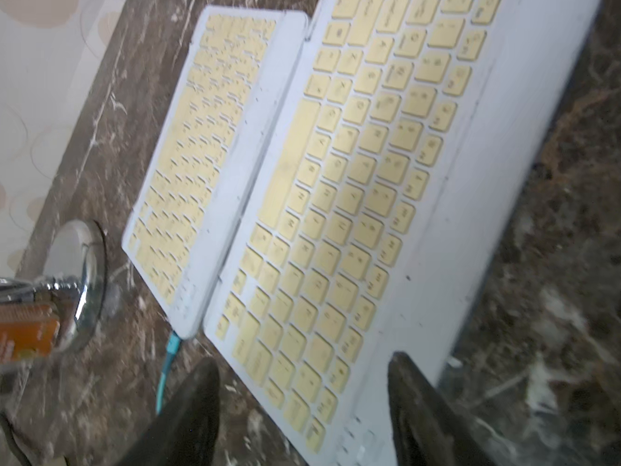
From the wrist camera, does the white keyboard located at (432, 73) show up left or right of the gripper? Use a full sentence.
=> With respect to the fingers, the white keyboard located at (432, 73) is located on the right.
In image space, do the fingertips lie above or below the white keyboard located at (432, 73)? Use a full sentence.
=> In the photo, the fingertips are below the white keyboard located at (432, 73).
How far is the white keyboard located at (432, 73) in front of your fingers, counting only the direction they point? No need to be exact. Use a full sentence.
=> The forward distance from the fingertips along the tool axis to the white keyboard located at (432, 73) is 11 centimetres.
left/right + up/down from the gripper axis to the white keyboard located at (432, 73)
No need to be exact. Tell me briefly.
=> Move 6 centimetres to the right and 6 centimetres up.
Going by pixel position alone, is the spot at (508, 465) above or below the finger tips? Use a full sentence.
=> In the image, the spot at (508, 465) is below the finger tips.
